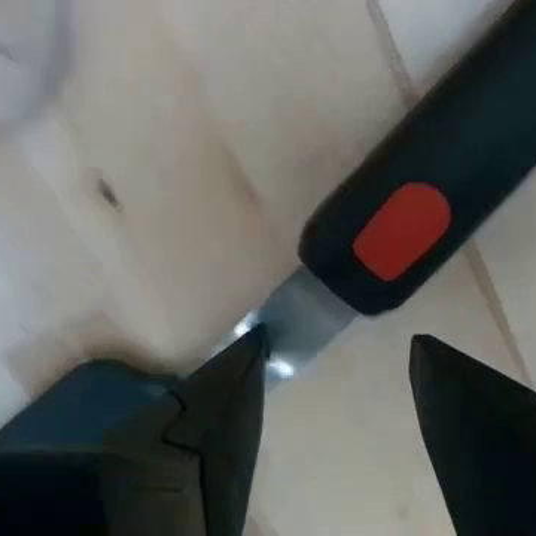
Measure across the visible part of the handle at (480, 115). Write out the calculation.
Physical size ≈ 2.4 cm
Edge pixels: (443, 80), (532, 165)
Apparent size = √((532 - 443)² + (165 - 80)²) = 123 px
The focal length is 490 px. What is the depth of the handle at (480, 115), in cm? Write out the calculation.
Depth = focal length · physical size / apparent size = 490 · 2.4 / 123 = 9.6 cm
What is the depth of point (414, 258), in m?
0.094
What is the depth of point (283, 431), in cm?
14.1
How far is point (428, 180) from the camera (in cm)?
9.0
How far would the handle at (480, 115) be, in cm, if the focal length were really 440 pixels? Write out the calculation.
Depth = focal length · physical size / apparent size = 440 · 2.4 / 123 = 8.6 cm
